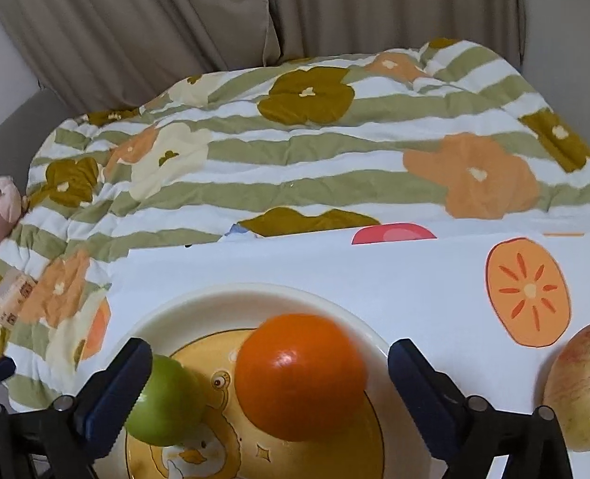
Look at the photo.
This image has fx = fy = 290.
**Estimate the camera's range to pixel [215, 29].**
It's 78.8 centimetres away.

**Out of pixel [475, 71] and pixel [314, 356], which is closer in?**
pixel [314, 356]

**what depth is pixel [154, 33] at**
Around 78.6 centimetres.

